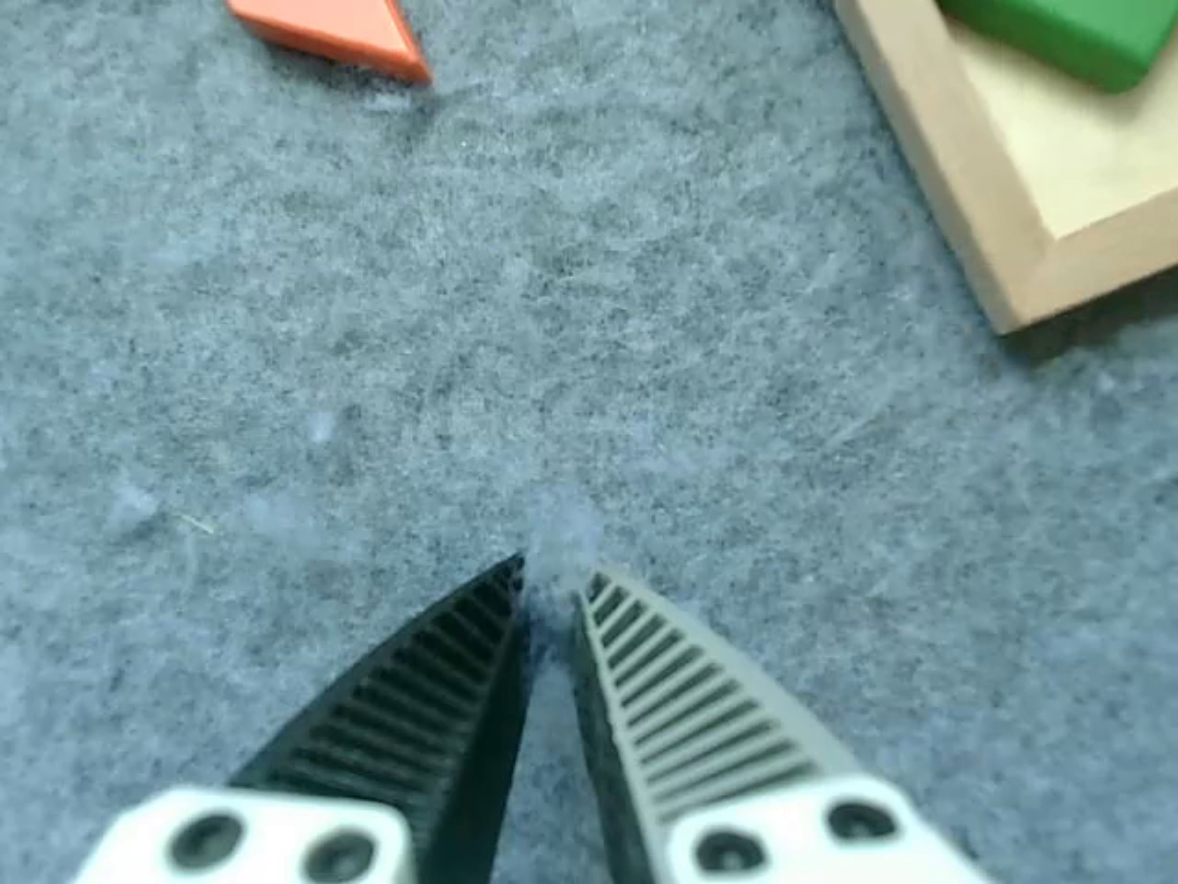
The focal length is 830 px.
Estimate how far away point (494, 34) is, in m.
0.14
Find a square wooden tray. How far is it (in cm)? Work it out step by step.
Position in the image: (1050, 174)
Edge pixels: (1006, 48), (1006, 330)
Size in the image = 330 - 48 = 282 px
Actual size: about 4.4 cm
Depth = focal length * actual size / size in the image = 830 * 4.4 / 282 = 13.0 cm
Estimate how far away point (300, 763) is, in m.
0.08
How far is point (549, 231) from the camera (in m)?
0.14
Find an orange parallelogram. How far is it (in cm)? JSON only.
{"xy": [361, 32], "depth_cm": 13.3}
